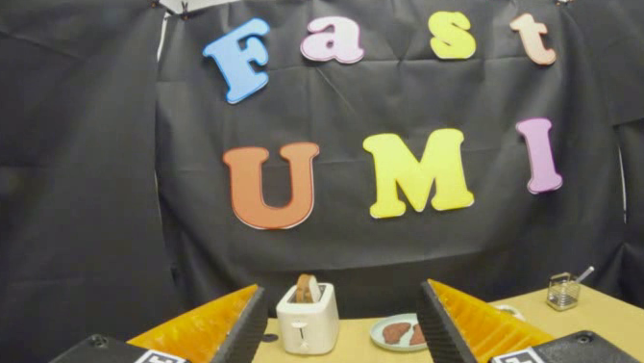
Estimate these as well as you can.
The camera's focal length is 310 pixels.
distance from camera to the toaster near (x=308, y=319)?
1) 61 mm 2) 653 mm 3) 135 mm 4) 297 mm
2
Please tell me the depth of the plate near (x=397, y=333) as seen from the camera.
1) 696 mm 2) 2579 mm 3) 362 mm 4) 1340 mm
1
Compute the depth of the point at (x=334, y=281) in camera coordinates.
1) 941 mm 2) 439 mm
1
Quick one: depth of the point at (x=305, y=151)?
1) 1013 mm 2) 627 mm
1
